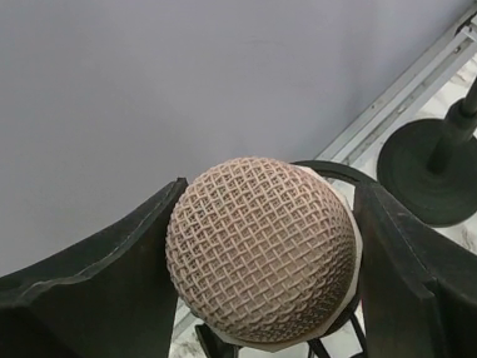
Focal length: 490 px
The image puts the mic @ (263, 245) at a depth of 11 centimetres.
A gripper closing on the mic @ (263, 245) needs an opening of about 5 centimetres.
